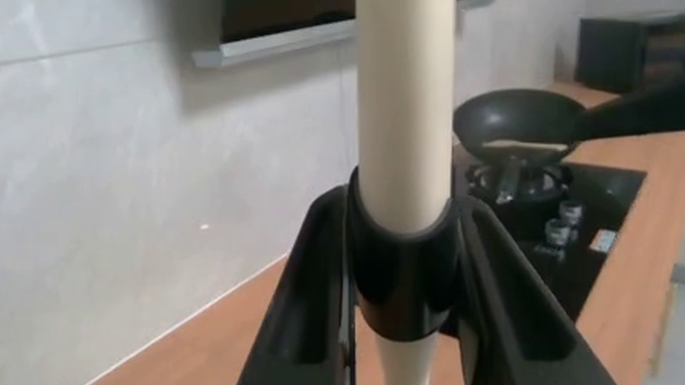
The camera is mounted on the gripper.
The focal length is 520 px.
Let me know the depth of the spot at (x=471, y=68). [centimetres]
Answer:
133.9 centimeters
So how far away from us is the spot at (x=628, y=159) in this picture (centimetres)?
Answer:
112.0 centimeters
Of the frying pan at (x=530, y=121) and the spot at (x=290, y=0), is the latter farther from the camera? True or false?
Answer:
false
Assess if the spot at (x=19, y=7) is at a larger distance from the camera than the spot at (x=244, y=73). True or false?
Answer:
false
